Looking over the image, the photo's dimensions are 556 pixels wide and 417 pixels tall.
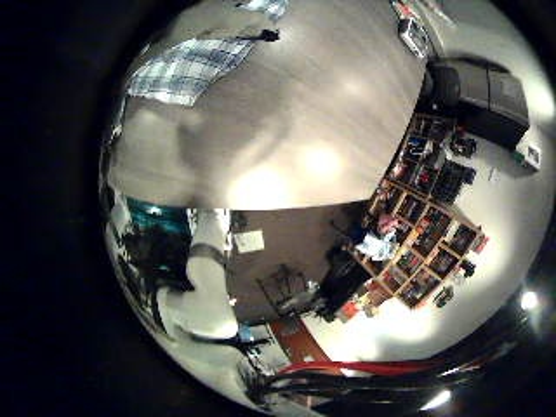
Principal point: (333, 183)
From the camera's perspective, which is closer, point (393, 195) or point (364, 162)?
point (364, 162)

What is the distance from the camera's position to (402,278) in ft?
5.52

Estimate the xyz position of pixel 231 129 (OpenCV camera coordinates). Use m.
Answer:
(-0.192, -0.103, 0.196)

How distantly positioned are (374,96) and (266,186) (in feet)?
1.31

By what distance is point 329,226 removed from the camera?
1748mm

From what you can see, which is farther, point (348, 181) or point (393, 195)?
point (393, 195)

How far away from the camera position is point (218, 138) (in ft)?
0.61

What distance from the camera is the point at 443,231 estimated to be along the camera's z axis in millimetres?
1377

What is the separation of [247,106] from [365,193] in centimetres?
47.5

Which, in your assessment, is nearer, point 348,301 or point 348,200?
point 348,200

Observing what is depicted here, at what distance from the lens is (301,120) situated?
0.27 metres

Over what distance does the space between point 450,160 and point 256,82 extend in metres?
2.03

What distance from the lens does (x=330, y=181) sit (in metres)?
0.39

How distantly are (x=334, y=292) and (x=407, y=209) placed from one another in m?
2.09

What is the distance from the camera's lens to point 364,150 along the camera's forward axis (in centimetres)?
41.3

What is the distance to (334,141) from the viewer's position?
33.8 cm

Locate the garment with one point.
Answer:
[188,70]

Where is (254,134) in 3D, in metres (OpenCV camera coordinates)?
(-0.157, -0.097, 0.225)
